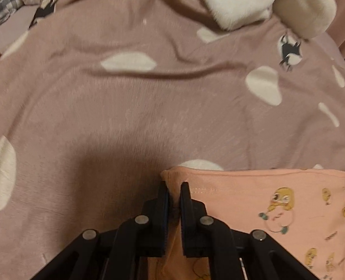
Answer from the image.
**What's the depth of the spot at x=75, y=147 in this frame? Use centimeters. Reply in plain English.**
The estimated depth of the spot at x=75, y=147 from the camera is 12.1 cm.

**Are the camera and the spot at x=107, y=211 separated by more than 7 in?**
No.

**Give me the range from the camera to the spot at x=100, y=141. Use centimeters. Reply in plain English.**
From the viewpoint of this photo, the spot at x=100, y=141 is 12.9 cm away.

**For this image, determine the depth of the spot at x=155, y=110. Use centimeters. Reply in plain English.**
The spot at x=155, y=110 has a depth from the camera of 15.4 cm.

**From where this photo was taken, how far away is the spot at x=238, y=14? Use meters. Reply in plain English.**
The camera is separated from the spot at x=238, y=14 by 0.211 m.

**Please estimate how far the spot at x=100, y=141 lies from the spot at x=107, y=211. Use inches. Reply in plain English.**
The estimated distance from the spot at x=107, y=211 to the spot at x=100, y=141 is 2.2 in.

